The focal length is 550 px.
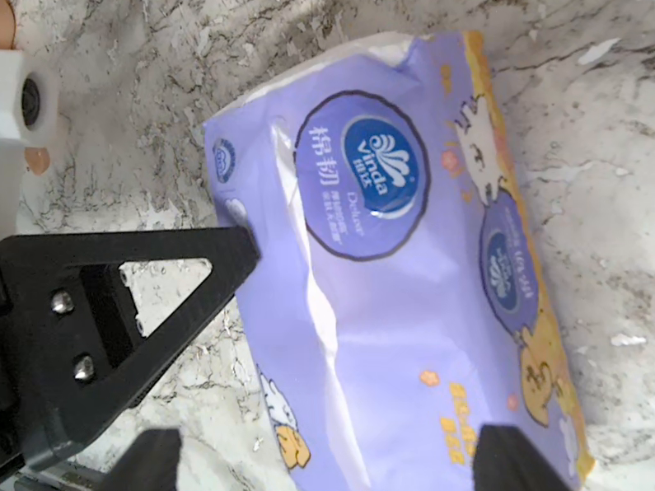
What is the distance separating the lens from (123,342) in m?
0.185

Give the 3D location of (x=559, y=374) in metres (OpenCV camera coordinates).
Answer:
(0.072, 0.035, 0.182)

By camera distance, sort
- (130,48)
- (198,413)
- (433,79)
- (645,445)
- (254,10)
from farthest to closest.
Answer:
(198,413) → (130,48) → (254,10) → (645,445) → (433,79)

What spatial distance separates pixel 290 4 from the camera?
0.743 ft

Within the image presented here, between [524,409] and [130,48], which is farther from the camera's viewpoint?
[130,48]

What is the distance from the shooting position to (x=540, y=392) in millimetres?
166

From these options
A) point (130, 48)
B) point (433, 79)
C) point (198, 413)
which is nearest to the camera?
point (433, 79)

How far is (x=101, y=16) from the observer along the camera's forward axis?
311 mm

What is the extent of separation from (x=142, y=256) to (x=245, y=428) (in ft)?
0.575

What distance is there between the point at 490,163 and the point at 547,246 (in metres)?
0.045

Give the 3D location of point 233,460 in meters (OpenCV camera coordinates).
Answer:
(-0.056, 0.114, 0.345)

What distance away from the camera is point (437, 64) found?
14.6 cm

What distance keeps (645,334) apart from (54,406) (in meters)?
0.182

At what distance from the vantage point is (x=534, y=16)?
0.171 metres

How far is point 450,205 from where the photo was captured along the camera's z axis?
14.7 centimetres

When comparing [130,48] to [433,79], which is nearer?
[433,79]

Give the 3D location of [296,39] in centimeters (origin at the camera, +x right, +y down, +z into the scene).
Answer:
(-1.4, -8.4, 23.0)

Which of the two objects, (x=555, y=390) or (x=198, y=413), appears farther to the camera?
(x=198, y=413)

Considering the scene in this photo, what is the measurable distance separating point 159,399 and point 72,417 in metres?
0.216

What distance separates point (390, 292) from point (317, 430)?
0.192 feet

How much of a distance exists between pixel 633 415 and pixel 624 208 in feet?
0.210

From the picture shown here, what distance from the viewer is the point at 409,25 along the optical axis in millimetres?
197

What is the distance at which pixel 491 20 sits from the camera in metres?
0.179
